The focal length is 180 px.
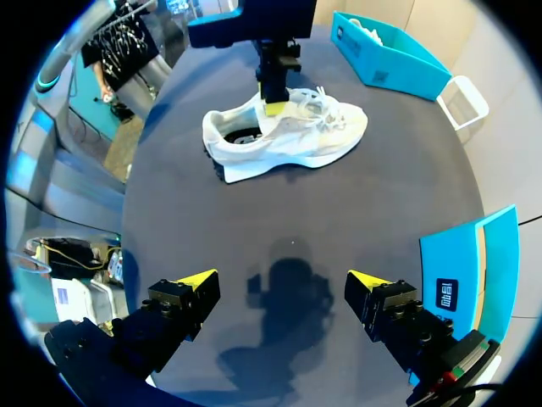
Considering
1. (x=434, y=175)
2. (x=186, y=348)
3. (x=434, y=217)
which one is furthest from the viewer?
(x=434, y=175)

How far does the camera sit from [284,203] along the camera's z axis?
0.962ft

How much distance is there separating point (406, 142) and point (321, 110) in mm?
235

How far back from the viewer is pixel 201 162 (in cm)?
32.0

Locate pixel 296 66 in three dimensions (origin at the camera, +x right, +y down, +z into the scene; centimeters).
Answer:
(1.1, -11.7, 11.3)

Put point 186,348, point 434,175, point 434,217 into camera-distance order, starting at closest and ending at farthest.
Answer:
point 186,348
point 434,217
point 434,175

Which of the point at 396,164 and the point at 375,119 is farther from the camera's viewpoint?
the point at 375,119

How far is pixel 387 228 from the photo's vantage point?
0.274 metres

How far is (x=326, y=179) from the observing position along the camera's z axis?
0.300 m

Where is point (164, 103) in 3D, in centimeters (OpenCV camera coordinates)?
(-36.0, -31.8, 38.3)

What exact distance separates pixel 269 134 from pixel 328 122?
0.099 meters

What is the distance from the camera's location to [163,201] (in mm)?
304

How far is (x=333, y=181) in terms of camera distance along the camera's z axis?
29.9 centimetres

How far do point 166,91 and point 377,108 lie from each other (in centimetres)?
64.0

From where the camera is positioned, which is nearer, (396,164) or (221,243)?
(221,243)

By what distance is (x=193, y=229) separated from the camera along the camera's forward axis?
288 millimetres

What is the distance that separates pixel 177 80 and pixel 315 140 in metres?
0.555

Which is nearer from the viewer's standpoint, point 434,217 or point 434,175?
point 434,217

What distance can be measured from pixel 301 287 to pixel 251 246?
4.00 inches

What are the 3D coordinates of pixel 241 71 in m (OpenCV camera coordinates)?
(-0.119, -0.394, 0.393)

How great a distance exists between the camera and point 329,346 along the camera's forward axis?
0.753 ft

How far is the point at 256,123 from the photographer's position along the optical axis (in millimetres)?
276

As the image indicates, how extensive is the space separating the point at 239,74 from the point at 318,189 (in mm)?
405
